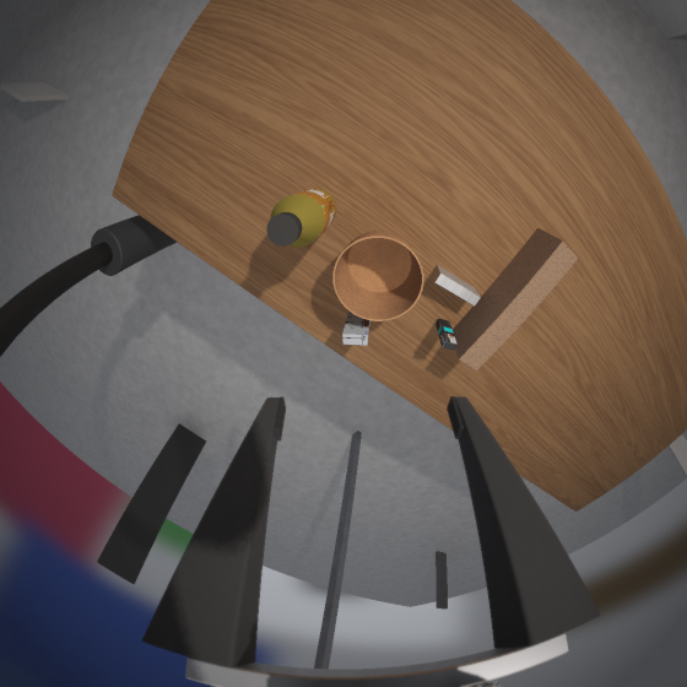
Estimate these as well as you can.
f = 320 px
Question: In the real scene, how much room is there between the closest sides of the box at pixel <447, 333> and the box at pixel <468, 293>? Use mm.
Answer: 48 millimeters.

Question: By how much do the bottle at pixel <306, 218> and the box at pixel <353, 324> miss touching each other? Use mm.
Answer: 126 millimeters.

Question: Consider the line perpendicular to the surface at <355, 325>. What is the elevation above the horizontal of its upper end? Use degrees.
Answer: 0 deg.

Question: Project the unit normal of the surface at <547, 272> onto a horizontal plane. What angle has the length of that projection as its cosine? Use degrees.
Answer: 89 deg.

